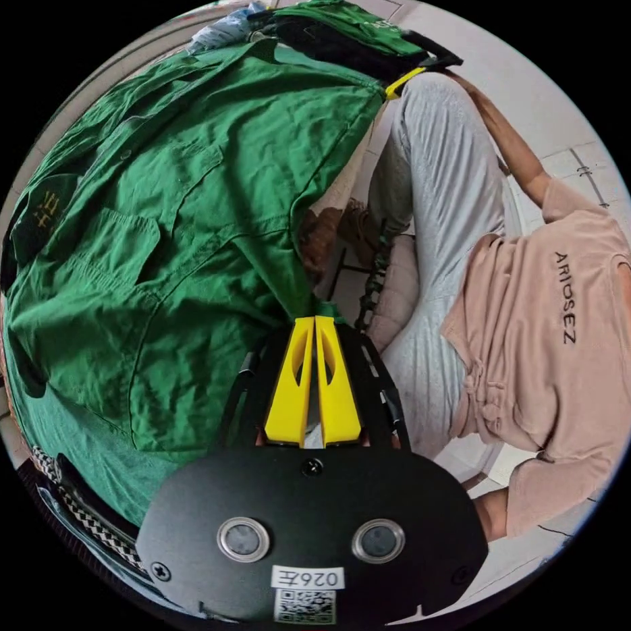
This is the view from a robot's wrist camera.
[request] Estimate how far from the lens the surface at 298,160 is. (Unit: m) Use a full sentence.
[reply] The z-distance from the camera to the surface at 298,160 is 0.160 meters.
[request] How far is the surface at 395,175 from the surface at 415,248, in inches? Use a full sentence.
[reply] Measured point to point, the surface at 395,175 and the surface at 415,248 are 7.8 inches apart.
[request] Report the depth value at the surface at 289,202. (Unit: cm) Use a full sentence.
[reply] The surface at 289,202 is at a depth of 16.2 centimeters.
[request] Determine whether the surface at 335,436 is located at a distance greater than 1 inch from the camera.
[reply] Yes
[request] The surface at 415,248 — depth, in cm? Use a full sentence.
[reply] Looking through the camera, the surface at 415,248 is about 45.8 centimeters away.
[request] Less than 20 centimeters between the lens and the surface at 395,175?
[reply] No
